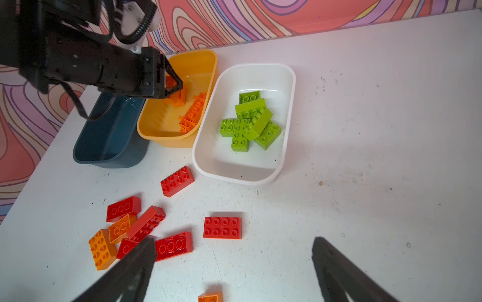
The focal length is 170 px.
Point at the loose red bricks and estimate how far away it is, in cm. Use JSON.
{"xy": [222, 227], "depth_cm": 28.5}
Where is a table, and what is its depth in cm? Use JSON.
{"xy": [365, 130], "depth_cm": 30.9}
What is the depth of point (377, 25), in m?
0.402
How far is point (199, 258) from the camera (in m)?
0.293
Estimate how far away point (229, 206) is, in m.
0.316
